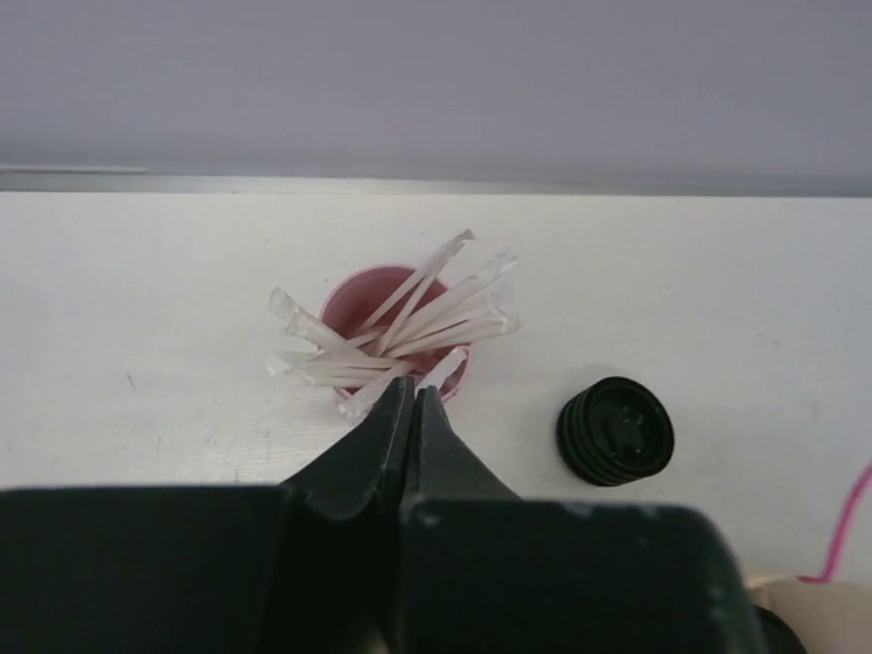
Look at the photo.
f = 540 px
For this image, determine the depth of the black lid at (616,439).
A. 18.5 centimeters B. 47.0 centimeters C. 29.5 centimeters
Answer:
B
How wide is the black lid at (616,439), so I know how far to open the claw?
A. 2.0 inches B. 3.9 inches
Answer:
B
